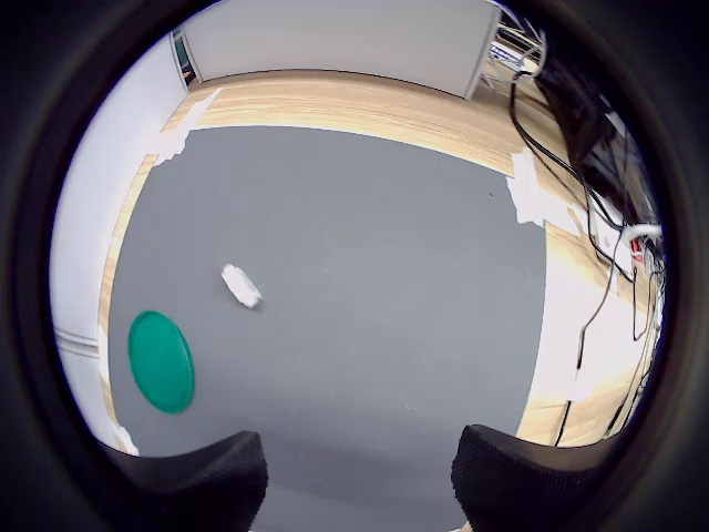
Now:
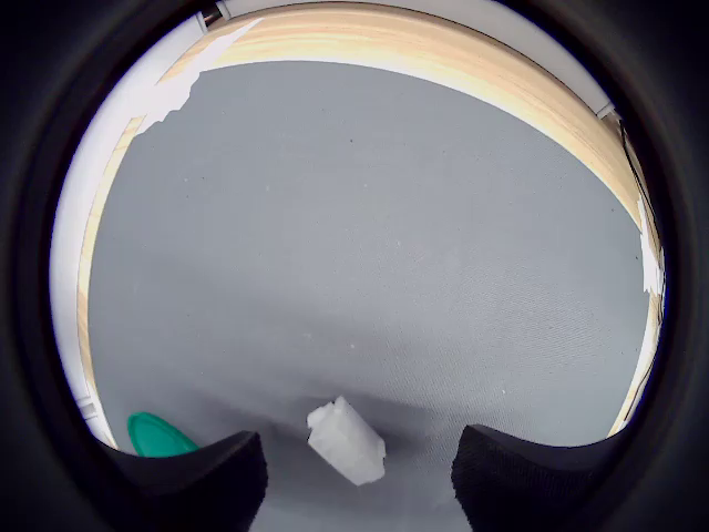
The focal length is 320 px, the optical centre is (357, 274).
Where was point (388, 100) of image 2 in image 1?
[275, 144]
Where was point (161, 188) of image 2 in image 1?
[174, 194]
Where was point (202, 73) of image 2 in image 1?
[190, 131]
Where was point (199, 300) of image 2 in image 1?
[190, 239]
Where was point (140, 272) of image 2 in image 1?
[161, 233]
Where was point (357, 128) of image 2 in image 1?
[260, 160]
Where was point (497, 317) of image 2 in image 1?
[317, 231]
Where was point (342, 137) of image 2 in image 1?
[253, 166]
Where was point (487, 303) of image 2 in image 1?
[311, 225]
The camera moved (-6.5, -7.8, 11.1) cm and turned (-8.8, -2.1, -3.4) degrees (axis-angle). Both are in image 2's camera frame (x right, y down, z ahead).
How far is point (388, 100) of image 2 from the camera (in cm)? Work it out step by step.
Match in image 1: (275, 144)
Lens distortion: too large to triangulate
Depth by eye ≈ 10.5 cm
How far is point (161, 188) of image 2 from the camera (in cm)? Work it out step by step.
Match in image 1: (174, 194)
Lens distortion: too large to triangulate
Depth by eye ≈ 10.5 cm
